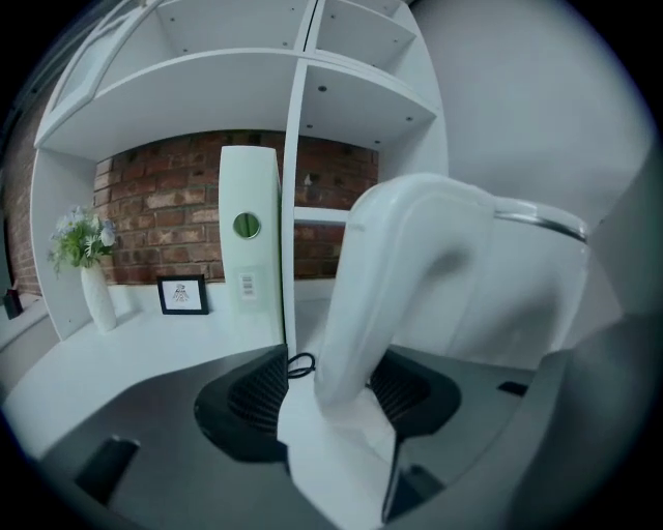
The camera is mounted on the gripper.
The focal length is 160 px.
Is the point at (289,258) or is the point at (440,156) the farther one from the camera? -> point at (440,156)
i need the depth for the tall white-green box
(in inches) Digits only. -> 6.3
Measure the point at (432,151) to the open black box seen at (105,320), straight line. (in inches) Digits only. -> No open black box visible
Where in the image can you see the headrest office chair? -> Headrest office chair not visible
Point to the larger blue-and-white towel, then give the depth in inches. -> Not visible
